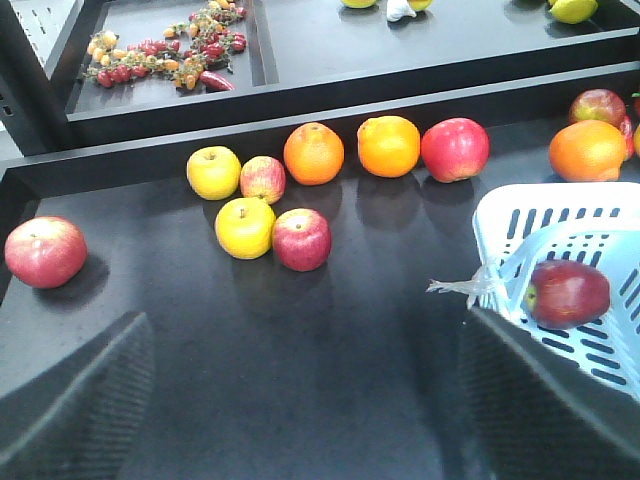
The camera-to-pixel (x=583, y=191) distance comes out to 0.503 m.
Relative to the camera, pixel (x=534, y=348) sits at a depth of 0.095 m.
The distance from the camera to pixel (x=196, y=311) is 0.613 m.
